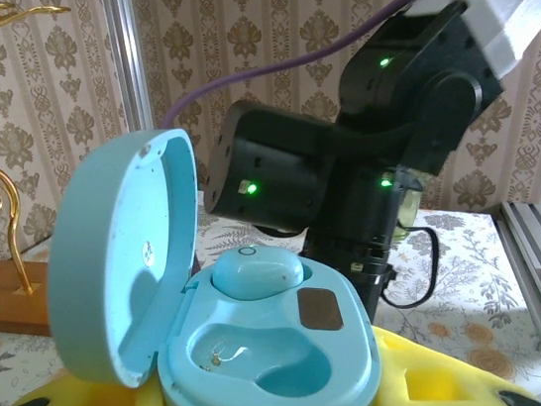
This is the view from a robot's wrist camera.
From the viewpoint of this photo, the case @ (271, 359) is 3 inches away.
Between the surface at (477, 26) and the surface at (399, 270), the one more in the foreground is the surface at (477, 26).
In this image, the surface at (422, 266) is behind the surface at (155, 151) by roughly 18 inches.
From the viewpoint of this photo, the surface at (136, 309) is 3 inches away.
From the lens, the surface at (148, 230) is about 3 inches away.
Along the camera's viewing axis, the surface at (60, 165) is 27 inches out.
